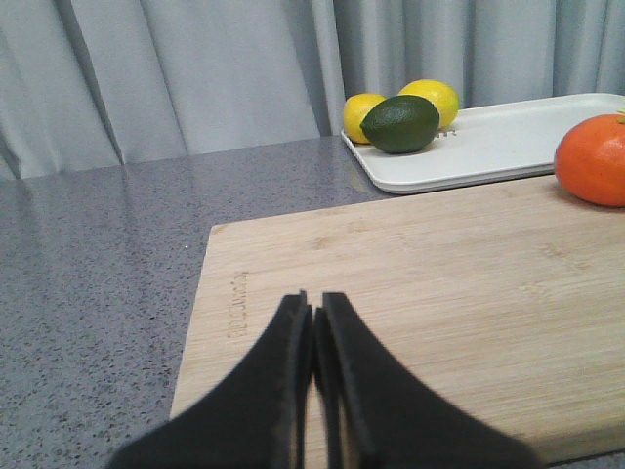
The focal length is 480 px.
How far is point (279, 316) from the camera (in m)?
0.11
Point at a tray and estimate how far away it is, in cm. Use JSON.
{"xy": [508, 141], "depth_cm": 55.1}
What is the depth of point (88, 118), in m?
0.64
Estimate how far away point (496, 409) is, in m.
0.18
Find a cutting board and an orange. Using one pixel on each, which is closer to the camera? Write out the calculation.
Cutting board: pixel (411, 294), depth: about 26.0 cm
Orange: pixel (593, 159), depth: about 32.0 cm
Compare the depths: 26.0 < 32.0
Answer: cutting board
